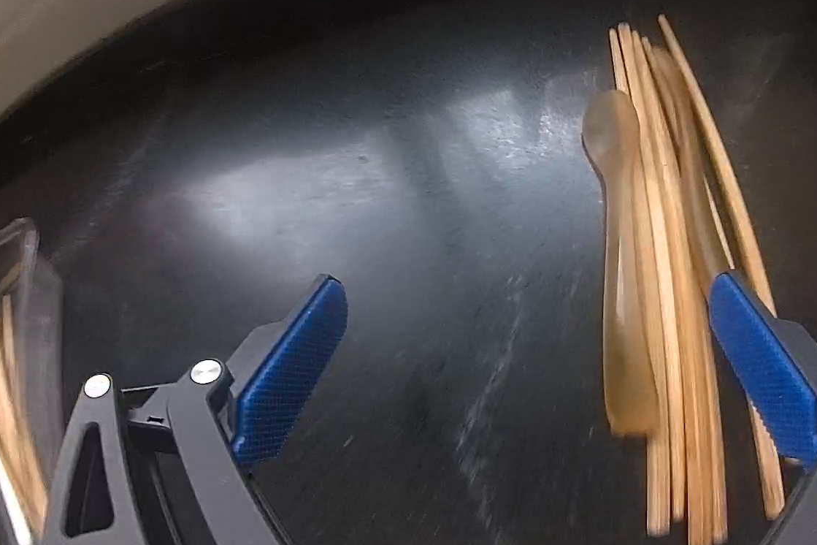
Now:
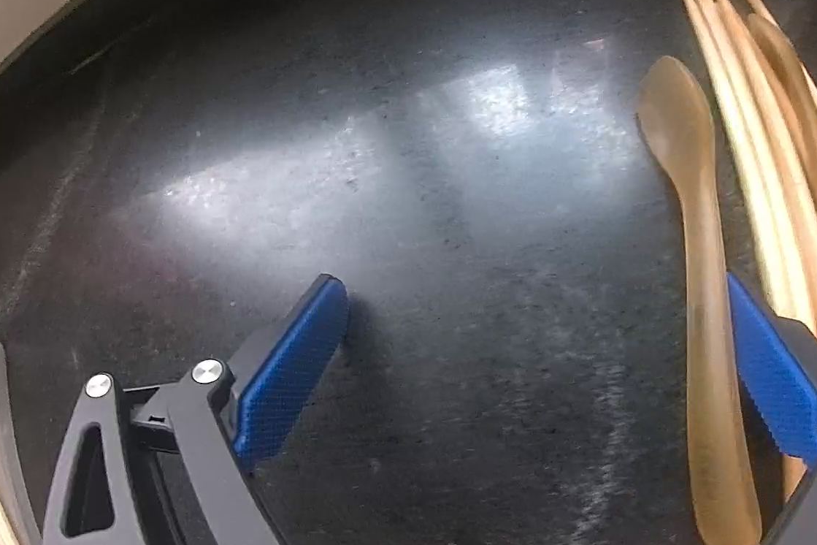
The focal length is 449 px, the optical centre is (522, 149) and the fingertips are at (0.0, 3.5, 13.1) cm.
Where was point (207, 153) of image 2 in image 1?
[241, 158]
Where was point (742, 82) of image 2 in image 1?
[642, 108]
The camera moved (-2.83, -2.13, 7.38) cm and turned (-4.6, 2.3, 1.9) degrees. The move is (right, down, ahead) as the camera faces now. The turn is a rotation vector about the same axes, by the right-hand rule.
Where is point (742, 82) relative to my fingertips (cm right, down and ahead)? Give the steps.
Match in image 1: (642, 108)
Lens distortion: too large to triangulate
Depth ≈ 14.3 cm
Right of the camera ≈ 7.7 cm
Down from the camera ≈ -2.3 cm
Offset = (right, down, depth) − fingertips = (7.7, -2.3, 14.3) − (0.0, 3.5, 13.1) = (7.7, -5.8, 1.2) cm
Is that point where the fingertips would close? no
